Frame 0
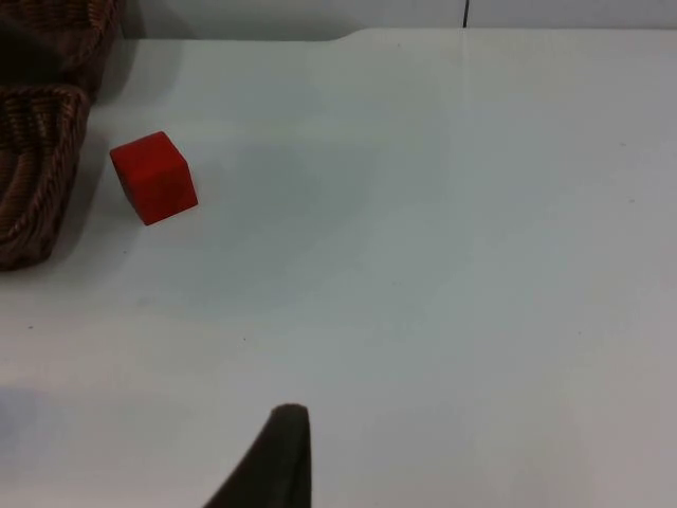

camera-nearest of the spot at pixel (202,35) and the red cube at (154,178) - the red cube at (154,178)
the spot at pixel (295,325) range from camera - 48 cm
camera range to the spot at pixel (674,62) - 68 cm
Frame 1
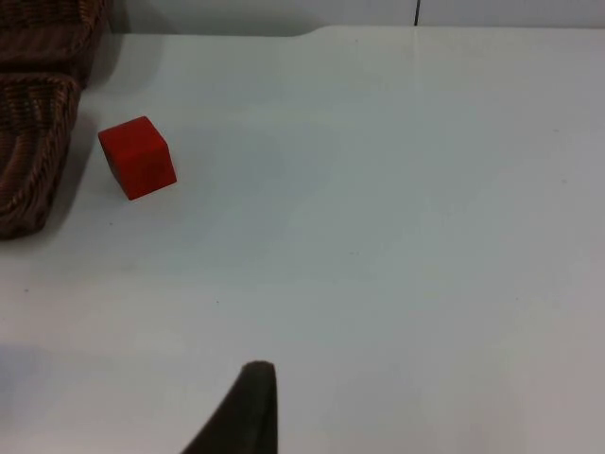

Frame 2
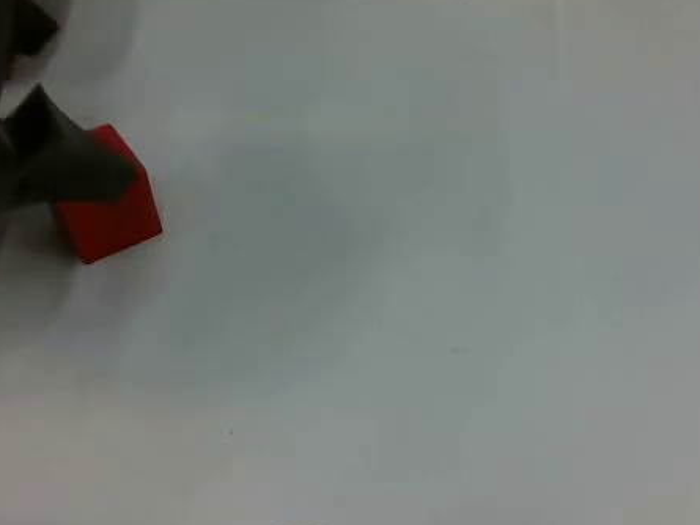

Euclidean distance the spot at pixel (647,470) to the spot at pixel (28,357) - 32 cm
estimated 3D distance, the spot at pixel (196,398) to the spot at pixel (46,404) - 8 cm
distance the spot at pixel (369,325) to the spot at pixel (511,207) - 12 cm
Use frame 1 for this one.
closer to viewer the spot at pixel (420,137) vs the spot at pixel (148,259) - the spot at pixel (148,259)
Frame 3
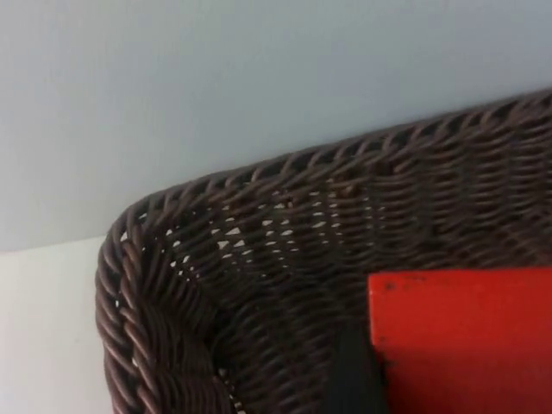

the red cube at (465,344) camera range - 10 cm
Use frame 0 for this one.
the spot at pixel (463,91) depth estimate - 65 cm
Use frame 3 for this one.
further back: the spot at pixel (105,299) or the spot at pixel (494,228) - the spot at pixel (494,228)
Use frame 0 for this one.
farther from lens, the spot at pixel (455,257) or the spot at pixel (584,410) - the spot at pixel (455,257)
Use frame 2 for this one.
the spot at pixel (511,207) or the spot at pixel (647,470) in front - the spot at pixel (647,470)
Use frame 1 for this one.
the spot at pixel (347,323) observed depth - 45 cm
